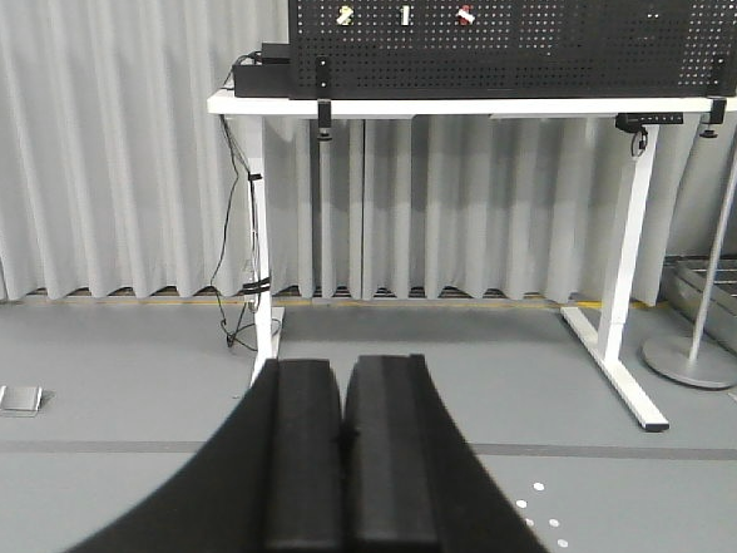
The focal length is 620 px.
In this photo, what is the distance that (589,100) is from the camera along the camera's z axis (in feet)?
4.436

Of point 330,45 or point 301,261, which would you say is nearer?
point 330,45

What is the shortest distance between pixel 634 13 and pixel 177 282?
65.30 inches

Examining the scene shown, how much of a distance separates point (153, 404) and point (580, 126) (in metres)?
1.568

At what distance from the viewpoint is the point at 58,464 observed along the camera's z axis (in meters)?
1.471

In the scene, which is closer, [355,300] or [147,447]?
[147,447]

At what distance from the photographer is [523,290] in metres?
2.284

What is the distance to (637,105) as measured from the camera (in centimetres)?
135.5

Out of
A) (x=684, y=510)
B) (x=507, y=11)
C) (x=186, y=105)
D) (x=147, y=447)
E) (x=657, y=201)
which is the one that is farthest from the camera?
(x=657, y=201)

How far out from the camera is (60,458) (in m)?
1.489

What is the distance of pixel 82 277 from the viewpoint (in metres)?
2.272

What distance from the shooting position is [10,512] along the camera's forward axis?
1.330 m

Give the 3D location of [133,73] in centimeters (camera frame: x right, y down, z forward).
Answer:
(-76.6, -66.3, 196.5)

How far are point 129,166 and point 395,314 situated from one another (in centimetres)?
105.2

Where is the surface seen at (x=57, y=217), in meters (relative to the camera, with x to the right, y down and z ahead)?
(-1.101, -0.208, 2.149)

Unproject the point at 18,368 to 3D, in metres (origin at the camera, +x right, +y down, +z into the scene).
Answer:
(-1.046, 0.273, 1.837)

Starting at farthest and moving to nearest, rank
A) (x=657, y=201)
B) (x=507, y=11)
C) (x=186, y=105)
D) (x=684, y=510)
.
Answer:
(x=657, y=201) → (x=186, y=105) → (x=684, y=510) → (x=507, y=11)

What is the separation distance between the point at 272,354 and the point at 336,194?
591 mm

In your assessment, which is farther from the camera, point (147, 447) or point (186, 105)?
point (186, 105)

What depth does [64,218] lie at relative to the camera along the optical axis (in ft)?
7.097

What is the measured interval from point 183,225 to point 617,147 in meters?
1.491

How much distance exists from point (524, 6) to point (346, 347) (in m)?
1.145

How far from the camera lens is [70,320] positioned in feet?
6.950
